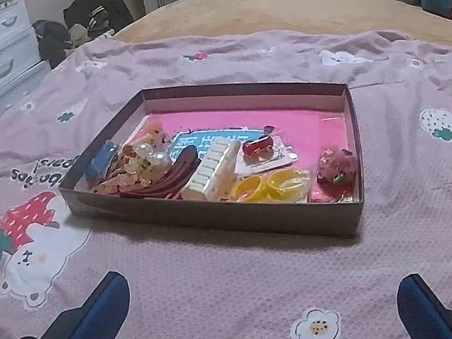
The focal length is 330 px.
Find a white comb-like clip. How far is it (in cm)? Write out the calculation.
Pixel: (213, 177)
Endpoints: (200, 163), (232, 183)
Size in the image = √((232 − 200)² + (183 − 163)²) = 38 px
Real size ≈ 3.6 cm
Depth = focal length × real size ÷ size in the image = 330 × 3.6 ÷ 38 = 31.3 cm
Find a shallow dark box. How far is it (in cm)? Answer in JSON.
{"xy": [300, 218], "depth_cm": 27.0}
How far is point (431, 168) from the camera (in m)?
0.317
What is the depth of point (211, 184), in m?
0.296
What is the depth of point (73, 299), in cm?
23.9
